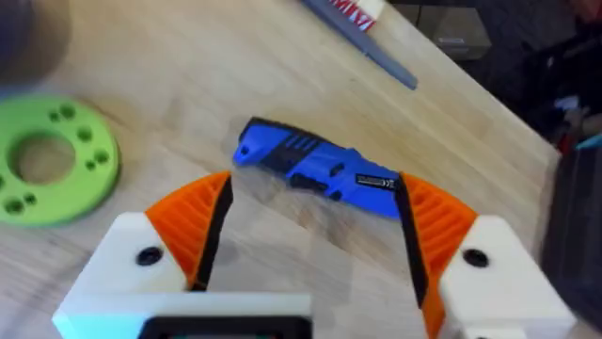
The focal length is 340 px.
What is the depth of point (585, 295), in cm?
41.8
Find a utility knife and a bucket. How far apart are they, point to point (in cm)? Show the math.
Utility knife: pixel (315, 171), depth ≈ 29.8 cm
Bucket: pixel (11, 28), depth ≈ 21.9 cm
Difference across the image ≈ 21.7 cm
Depth difference = 29.8 − 21.9 = 7.9 cm
Distance = √(difference across the image² + depth difference²) = √(21.7² + 7.9²) = 23.1 cm
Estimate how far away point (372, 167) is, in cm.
31.5
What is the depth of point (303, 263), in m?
0.32
